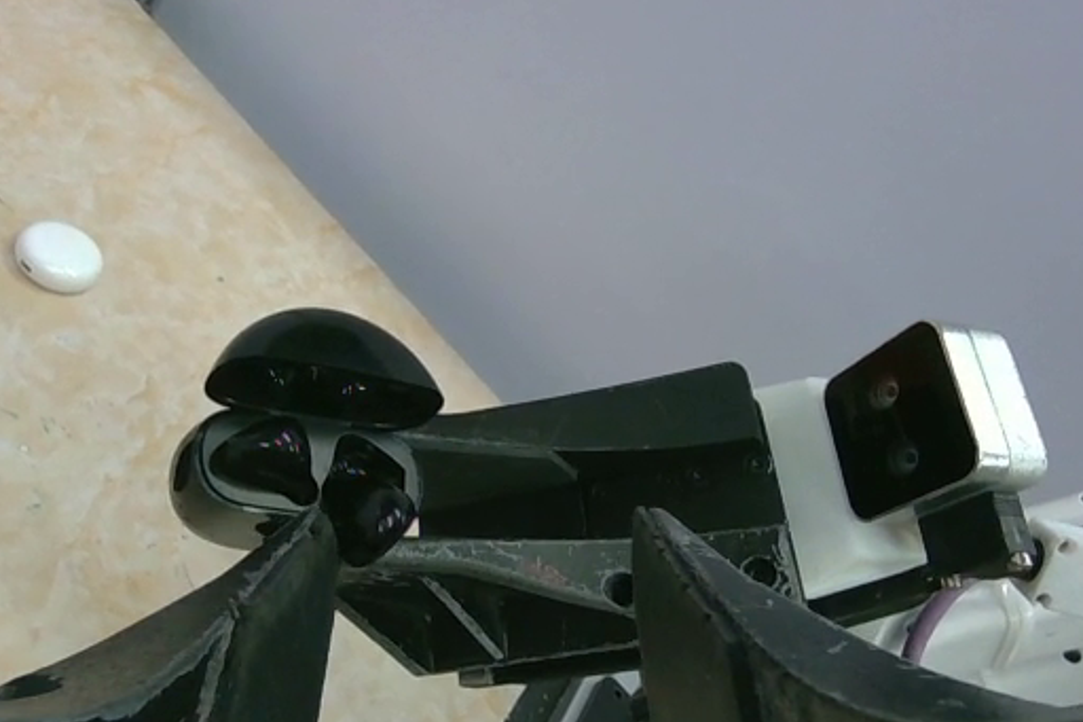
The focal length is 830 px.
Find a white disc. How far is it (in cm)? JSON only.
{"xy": [58, 257], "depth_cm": 49.5}
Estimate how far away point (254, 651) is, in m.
0.095
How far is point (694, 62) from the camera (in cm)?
62.3
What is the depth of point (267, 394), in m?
0.153
